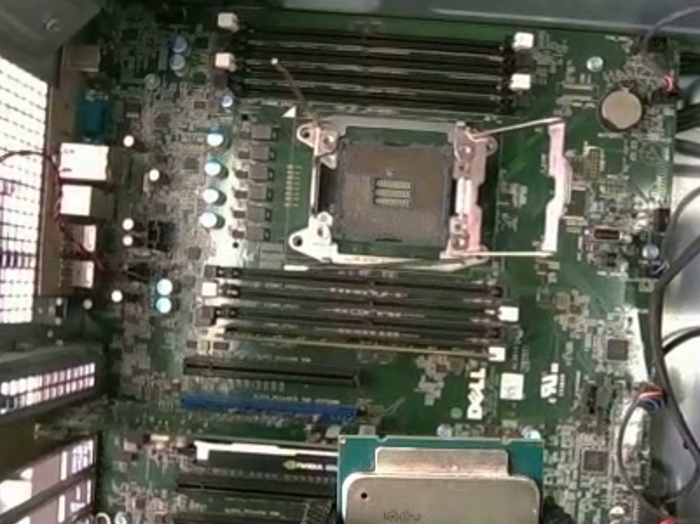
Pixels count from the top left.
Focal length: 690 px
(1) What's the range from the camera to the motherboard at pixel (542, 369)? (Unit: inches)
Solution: About 13.8 in
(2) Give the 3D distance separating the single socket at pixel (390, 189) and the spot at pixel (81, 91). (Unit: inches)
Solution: About 6.5 in
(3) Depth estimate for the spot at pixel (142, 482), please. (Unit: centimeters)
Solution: About 36.5 cm
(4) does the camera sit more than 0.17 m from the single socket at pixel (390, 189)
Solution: Yes
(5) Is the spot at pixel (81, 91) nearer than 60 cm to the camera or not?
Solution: Yes
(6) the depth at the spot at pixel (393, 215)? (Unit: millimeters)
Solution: About 357 mm
